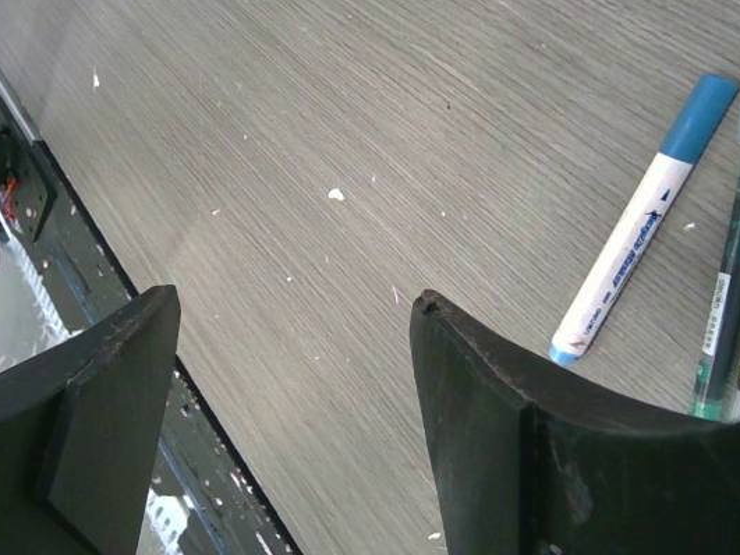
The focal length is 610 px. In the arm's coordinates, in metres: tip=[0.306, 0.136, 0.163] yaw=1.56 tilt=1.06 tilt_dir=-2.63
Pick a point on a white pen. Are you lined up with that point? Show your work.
White pen: at (714, 94)
Going straight down, the gripper lands at: (524, 263)
Offset right in the image ≈ 0.071 m
Offset up in the image ≈ 0.064 m
Image right, in the arm's axes = (cos(yaw), sin(yaw)) = (cos(1.56), sin(1.56)) = (0.011, 1.000)
Image up, in the arm's axes = (-sin(yaw), cos(yaw)) = (-1.000, 0.011)
Move = offset right × image right + offset up × image up = 0.071 × (0.011, 1.000) + 0.064 × (-1.000, 0.011) = (-0.063, 0.072) m
New position = tip + move = (0.306, 0.136) + (-0.063, 0.072) = (0.243, 0.208) m
Distance to move = √((-0.063)² + 0.072²) = 0.096 m
Lined up (within 0.02 m)? 0.096 ≥ 0.02, so no
